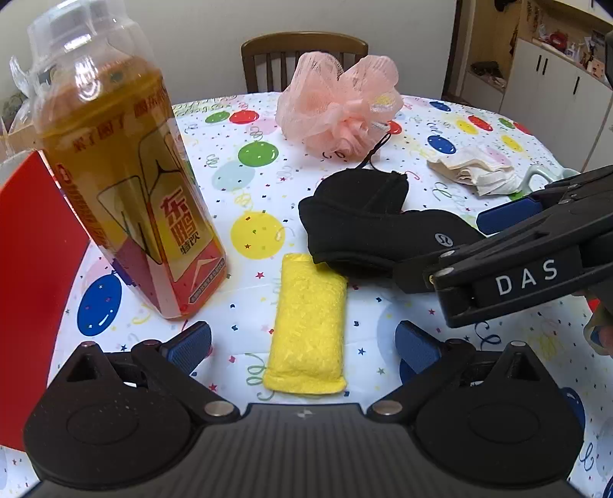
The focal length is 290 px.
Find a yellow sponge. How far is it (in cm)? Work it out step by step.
Location: (308, 326)
Edges: (274, 322), (344, 327)
Size in pixels = √((344 - 274)² + (327 - 322)²) = 70 px
Actual size ≈ 3.8 cm
Distance from the camera = focal length · actual size / size in pixels = 290 · 3.8 / 70 = 15.7 cm
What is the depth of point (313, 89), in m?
0.225
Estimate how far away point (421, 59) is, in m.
0.891
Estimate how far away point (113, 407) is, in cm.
4.8
